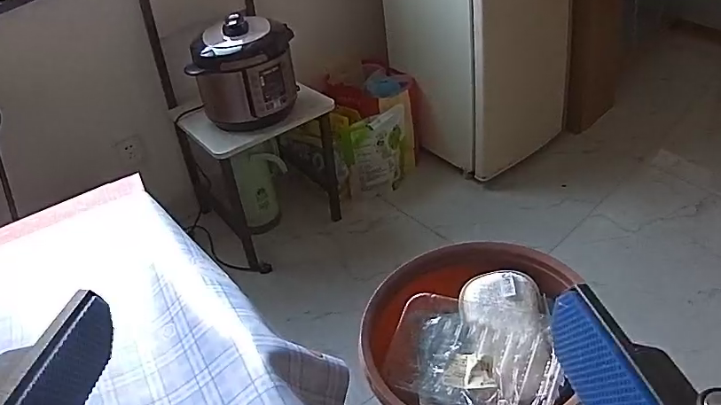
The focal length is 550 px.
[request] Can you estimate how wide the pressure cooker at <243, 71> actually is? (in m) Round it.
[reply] 0.3 m.
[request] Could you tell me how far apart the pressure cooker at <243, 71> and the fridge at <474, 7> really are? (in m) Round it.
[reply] 0.7 m.
